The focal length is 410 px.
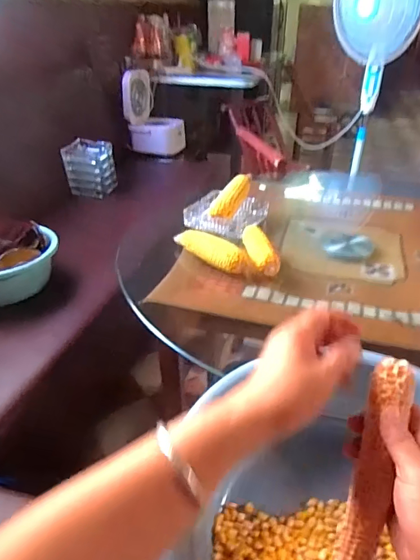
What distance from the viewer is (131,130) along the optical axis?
6.371ft

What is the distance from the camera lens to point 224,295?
71.9 cm

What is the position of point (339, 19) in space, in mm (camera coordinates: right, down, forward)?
(620, -1235, 2021)

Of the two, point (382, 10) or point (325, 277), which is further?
point (382, 10)

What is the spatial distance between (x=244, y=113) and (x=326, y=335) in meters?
2.144

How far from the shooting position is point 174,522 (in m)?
0.269

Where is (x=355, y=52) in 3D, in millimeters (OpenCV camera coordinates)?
(714, -1107, 2053)

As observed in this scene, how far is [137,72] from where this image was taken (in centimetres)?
189.0

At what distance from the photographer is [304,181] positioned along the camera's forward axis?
2.323 metres

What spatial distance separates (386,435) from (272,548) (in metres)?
0.206

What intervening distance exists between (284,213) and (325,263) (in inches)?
8.25

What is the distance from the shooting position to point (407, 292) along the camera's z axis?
0.722 metres

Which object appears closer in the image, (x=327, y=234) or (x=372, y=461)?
(x=372, y=461)

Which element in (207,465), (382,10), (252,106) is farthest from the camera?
(252,106)

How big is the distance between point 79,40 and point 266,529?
2.006 m

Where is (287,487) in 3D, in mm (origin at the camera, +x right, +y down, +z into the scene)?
(91, 243, 459)

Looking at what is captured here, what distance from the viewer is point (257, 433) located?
0.290 metres

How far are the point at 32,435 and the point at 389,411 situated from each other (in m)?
0.674

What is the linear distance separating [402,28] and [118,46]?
4.371ft

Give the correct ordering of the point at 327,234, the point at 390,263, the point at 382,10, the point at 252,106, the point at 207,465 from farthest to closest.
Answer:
the point at 252,106, the point at 382,10, the point at 327,234, the point at 390,263, the point at 207,465

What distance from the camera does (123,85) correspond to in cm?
189.1

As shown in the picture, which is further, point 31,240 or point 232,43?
point 232,43

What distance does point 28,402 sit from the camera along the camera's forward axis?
30.76 inches
